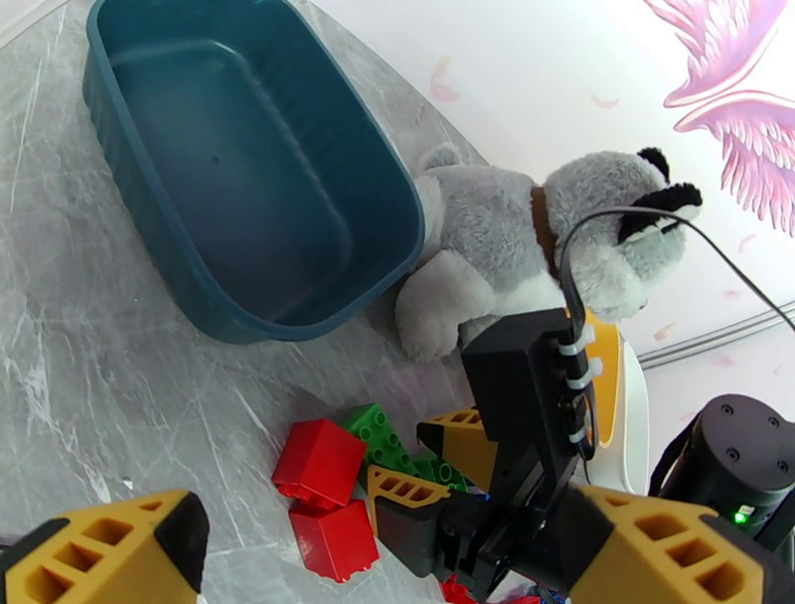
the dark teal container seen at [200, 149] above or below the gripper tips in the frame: Above
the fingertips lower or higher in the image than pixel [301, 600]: Higher
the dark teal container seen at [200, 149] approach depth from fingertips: 7.6 in
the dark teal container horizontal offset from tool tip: Left 4.7 in
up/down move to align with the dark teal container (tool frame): Up 2.7 in
